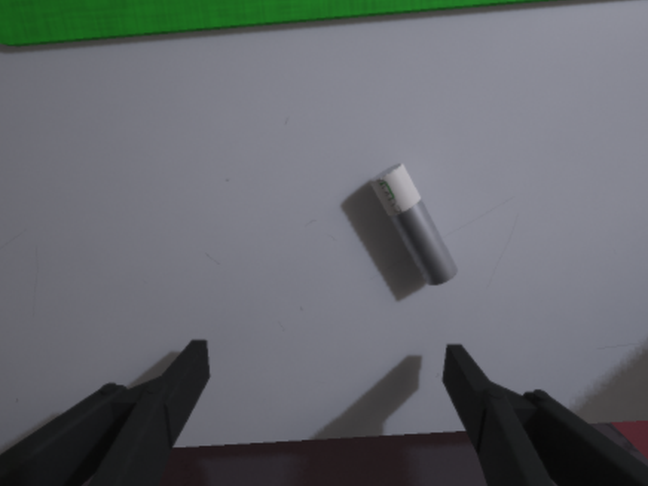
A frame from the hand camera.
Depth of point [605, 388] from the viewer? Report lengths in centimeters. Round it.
17
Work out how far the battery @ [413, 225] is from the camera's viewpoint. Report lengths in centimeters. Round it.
13
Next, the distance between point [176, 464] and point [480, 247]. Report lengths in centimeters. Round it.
42
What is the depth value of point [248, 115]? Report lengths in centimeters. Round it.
14
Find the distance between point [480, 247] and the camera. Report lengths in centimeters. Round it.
15
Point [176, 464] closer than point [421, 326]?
no
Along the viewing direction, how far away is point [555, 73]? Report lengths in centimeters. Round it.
13
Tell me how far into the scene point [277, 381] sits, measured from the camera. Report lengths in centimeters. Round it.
17
